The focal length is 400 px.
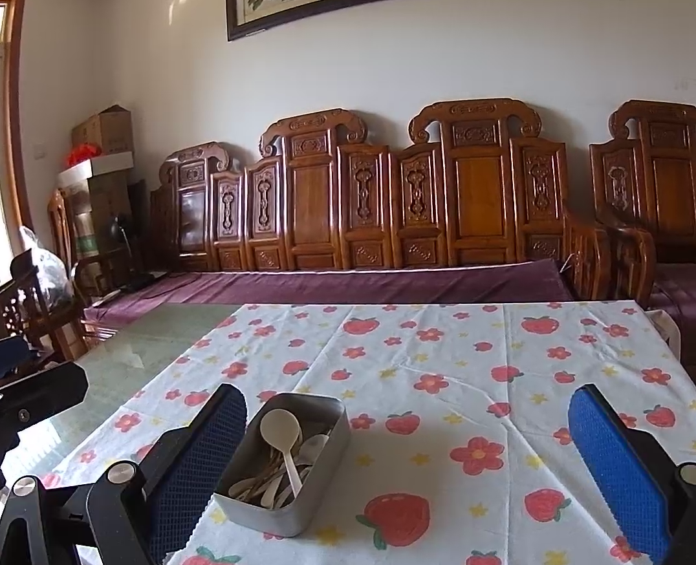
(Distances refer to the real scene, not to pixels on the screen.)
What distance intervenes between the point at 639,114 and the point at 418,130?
90.5 cm

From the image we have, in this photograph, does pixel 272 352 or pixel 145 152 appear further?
pixel 145 152

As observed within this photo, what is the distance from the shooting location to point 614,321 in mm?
686

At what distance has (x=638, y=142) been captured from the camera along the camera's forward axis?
3.799ft

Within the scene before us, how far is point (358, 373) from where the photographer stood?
0.694 meters

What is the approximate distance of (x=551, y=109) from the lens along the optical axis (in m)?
1.304

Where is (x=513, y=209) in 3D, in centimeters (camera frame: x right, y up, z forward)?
(61.5, 27.6, 138.8)

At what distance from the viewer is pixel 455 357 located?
0.691 m

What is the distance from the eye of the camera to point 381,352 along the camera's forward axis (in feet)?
2.463

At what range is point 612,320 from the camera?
0.694m

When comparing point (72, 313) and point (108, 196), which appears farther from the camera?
point (108, 196)

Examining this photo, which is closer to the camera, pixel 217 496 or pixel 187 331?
pixel 217 496

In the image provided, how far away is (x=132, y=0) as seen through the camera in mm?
1792

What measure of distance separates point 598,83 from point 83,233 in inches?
101.34

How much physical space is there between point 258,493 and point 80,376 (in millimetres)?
362

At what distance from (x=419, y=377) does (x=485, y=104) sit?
3.852 ft

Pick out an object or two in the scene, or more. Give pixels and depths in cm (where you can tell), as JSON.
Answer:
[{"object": "strawberry-print tablecloth", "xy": [461, 411], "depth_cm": 54.6}, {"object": "rectangular metal tin", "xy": [254, 437]}]

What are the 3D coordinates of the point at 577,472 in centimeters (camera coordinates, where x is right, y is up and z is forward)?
(26.7, -23.3, 38.0)
